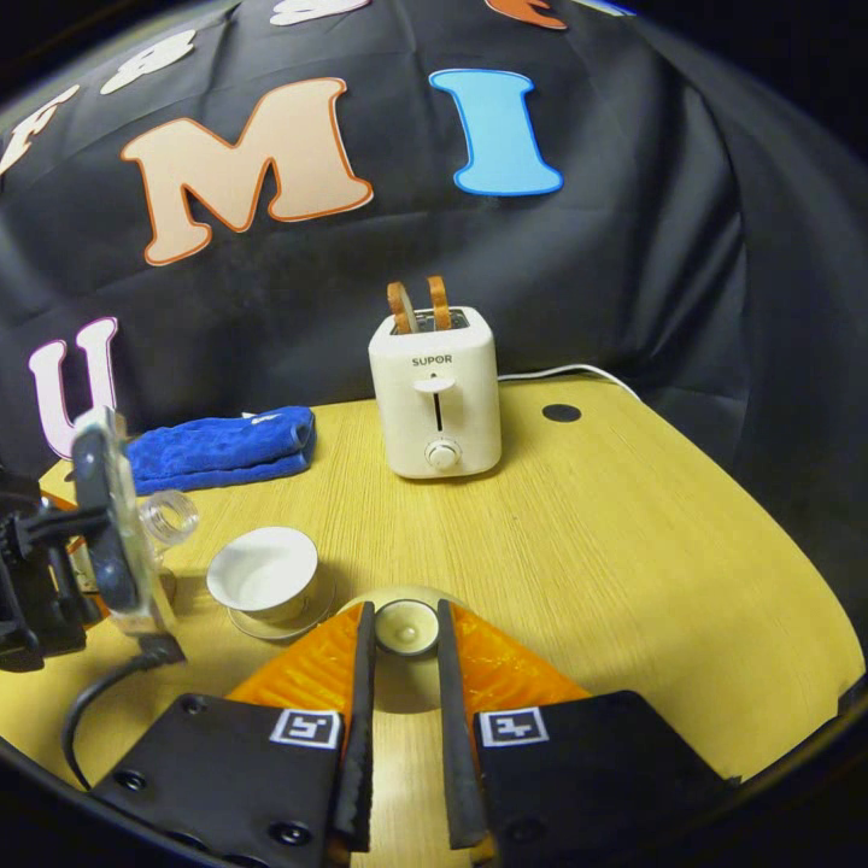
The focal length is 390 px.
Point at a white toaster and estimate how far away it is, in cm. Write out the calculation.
Pixel: (434, 365)
Opposite edges: (377, 399), (497, 387)
Apparent size = √((497 − 377)² + (399 − 387)²) = 121 px
True size ≈ 11.7 cm
Distance = focal length × true size ÷ apparent size = 390 × 11.7 ÷ 121 = 37.7 cm
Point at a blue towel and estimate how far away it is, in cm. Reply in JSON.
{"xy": [209, 453], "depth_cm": 49.3}
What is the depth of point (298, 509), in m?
0.408
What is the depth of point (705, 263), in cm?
42.6
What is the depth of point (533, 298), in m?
0.522
